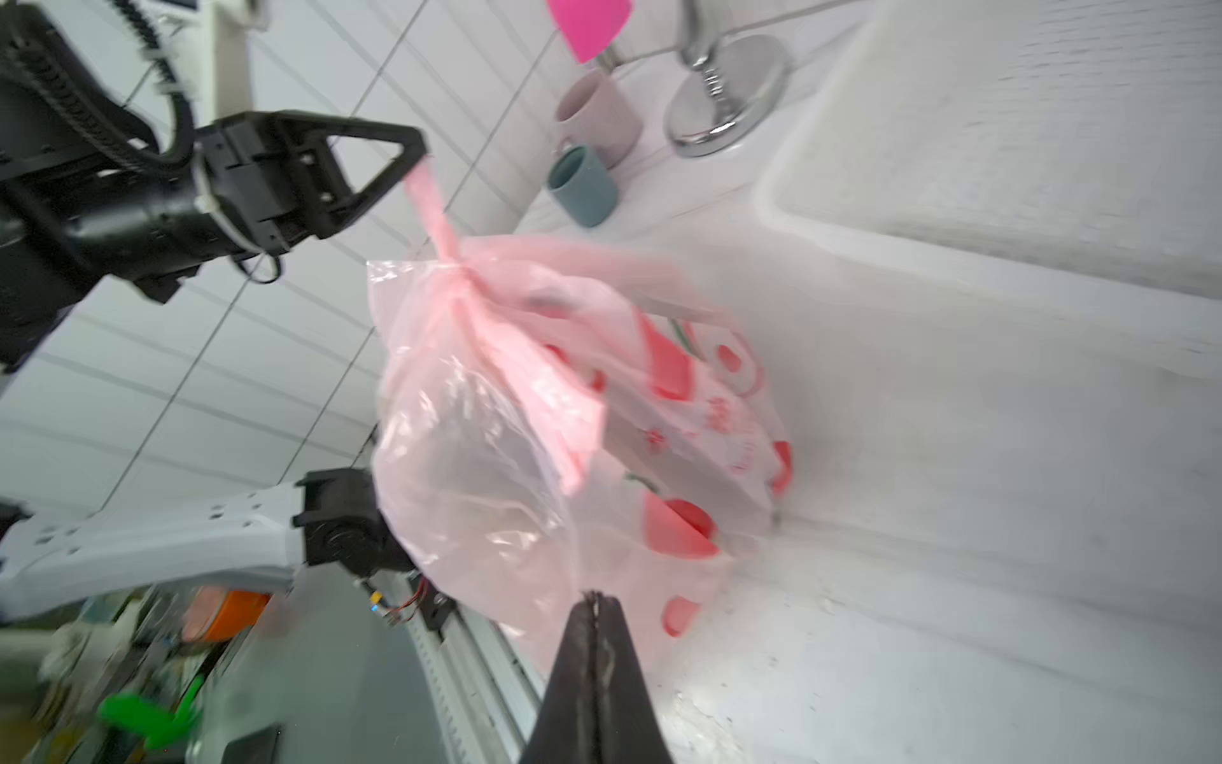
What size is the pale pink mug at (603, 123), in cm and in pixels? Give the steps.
Real size: about 11.8 cm
Edges: (569, 89), (629, 150)
Size in the image = sqrt((629 - 569)^2 + (150 - 89)^2) = 86 px
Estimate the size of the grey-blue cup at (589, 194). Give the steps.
Real size: about 10.1 cm
Edges: (560, 156), (606, 217)
Size in the image = sqrt((606 - 560)^2 + (217 - 156)^2) = 76 px
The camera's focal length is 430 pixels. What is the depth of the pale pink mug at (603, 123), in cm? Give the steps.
Depth = focal length * real size / size in the image = 430 * 11.8 / 86 = 59.0 cm
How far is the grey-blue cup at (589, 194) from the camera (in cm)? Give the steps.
Depth = focal length * real size / size in the image = 430 * 10.1 / 76 = 57.1 cm
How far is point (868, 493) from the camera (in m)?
0.274
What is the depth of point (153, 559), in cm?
37.3
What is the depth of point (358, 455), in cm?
73.0
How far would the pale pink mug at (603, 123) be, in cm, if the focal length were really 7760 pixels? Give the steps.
Depth = focal length * real size / size in the image = 7760 * 11.8 / 86 = 1064.7 cm
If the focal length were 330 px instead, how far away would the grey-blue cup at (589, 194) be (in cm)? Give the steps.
Depth = focal length * real size / size in the image = 330 * 10.1 / 76 = 43.9 cm
